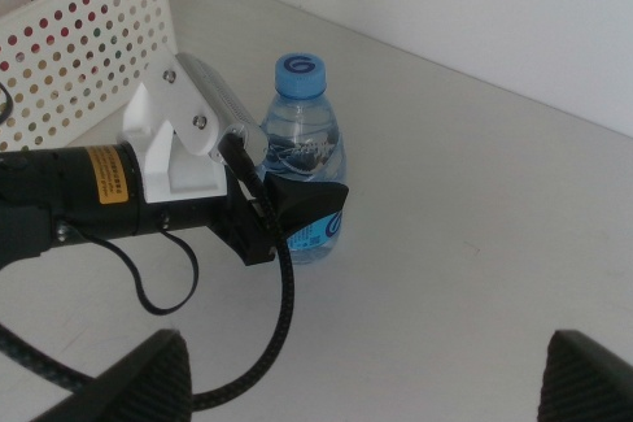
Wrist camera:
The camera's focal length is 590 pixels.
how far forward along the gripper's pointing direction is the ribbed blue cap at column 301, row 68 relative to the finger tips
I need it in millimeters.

~267 mm

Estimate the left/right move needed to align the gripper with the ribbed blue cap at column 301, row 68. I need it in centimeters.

Left: 3.0 cm

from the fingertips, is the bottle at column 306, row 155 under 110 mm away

No

